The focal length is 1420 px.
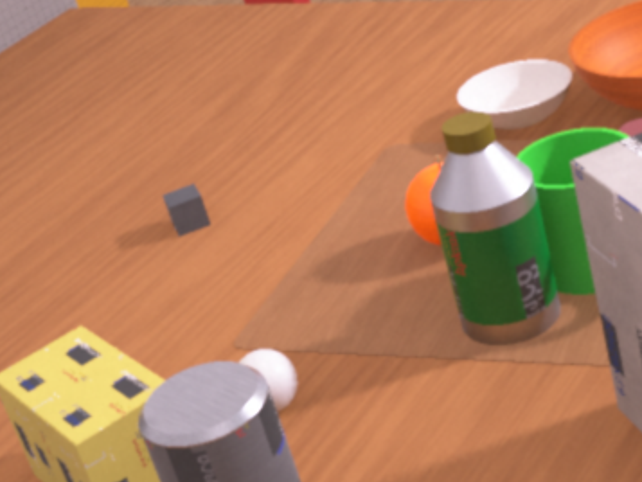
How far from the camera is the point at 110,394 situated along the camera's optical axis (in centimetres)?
80.4

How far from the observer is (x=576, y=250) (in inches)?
35.07

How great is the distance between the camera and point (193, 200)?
3.674 feet

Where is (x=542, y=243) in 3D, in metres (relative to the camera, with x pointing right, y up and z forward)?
(0.135, -0.002, 0.865)

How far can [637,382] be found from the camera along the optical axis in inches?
29.56

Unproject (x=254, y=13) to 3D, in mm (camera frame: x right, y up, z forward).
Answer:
(-73, 249, 1555)

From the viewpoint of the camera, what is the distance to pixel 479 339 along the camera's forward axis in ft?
2.91

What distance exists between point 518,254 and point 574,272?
0.07 meters

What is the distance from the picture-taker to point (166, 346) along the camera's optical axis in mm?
988

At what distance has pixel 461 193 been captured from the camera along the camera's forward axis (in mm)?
839

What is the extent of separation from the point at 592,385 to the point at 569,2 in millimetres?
613

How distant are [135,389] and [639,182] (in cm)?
30.5

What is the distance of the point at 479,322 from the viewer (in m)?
0.88

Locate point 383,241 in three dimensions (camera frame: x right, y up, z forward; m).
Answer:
(0.046, -0.001, 1.035)

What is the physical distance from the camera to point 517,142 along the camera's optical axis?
1.12 metres
